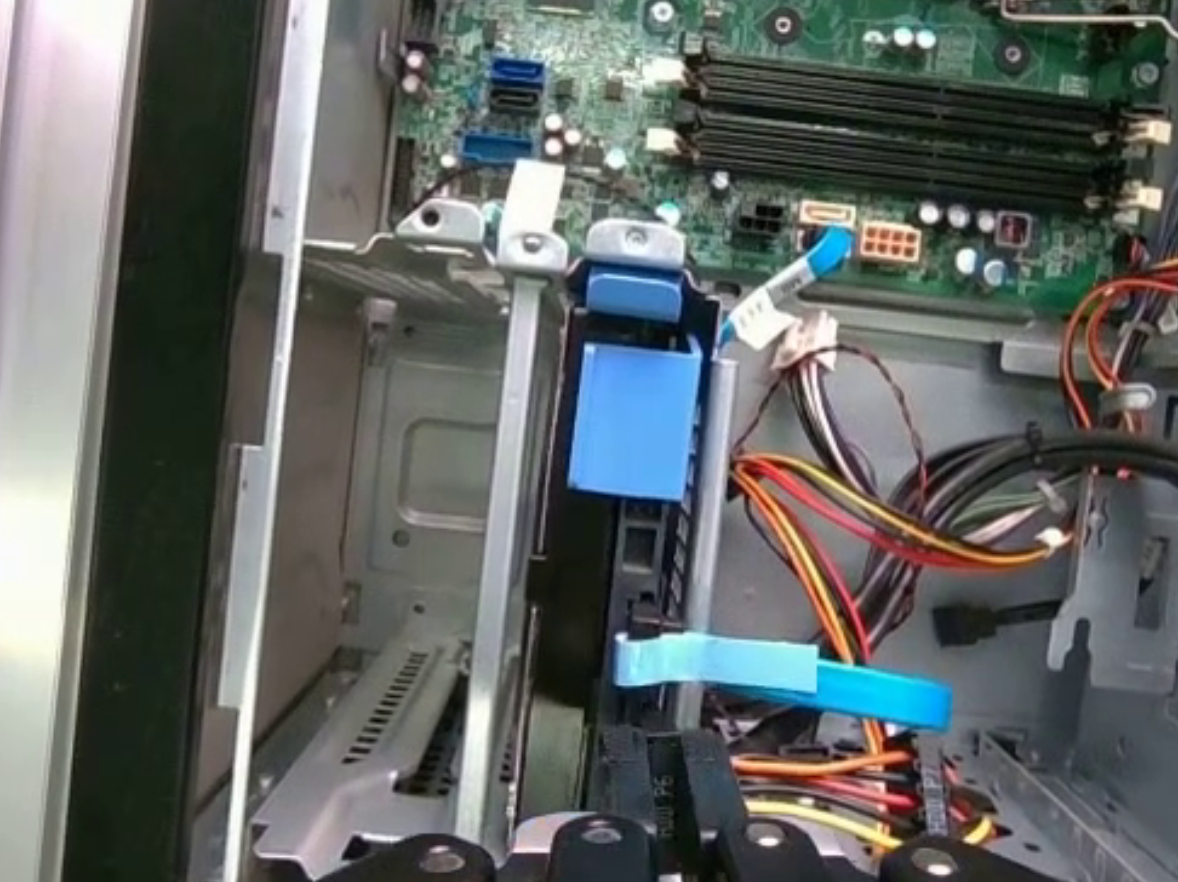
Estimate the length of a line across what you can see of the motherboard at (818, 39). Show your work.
Real size ≈ 24.2 cm
Edges: (408, 11), (1165, 64)
Apparent size = √((1165 - 408)² + (64 - 11)²) = 759 px
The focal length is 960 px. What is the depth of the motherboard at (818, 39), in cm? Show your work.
Distance from the camera = focal length · real size / apparent size = 960 · 24.2 / 759 = 30.6 cm
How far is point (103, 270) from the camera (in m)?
0.325
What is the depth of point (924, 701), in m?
0.167
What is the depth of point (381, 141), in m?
0.294
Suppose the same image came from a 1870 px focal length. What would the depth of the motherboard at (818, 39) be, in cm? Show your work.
Distance from the camera = focal length · real size / apparent size = 1870 · 24.2 / 759 = 59.6 cm
